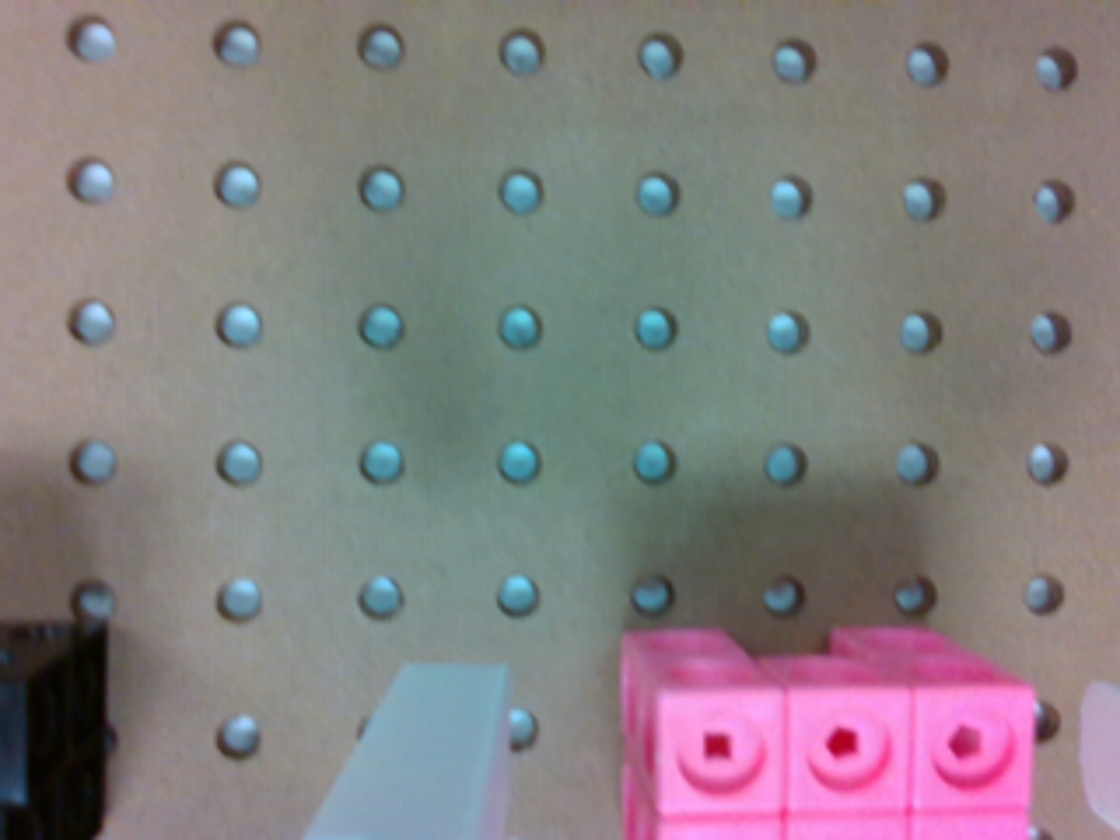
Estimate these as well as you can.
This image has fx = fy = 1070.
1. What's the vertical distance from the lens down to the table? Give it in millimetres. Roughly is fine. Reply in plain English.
The camera is at 199 millimetres.
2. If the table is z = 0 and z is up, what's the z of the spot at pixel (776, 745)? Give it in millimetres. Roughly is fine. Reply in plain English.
It's 40 millimetres up.
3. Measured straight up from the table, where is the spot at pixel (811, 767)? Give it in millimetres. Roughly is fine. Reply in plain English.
It's 39 millimetres up.
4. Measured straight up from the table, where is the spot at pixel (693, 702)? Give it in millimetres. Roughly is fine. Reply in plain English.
It's 40 millimetres up.
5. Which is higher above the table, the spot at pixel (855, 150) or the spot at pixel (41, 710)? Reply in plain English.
The spot at pixel (41, 710) is higher.
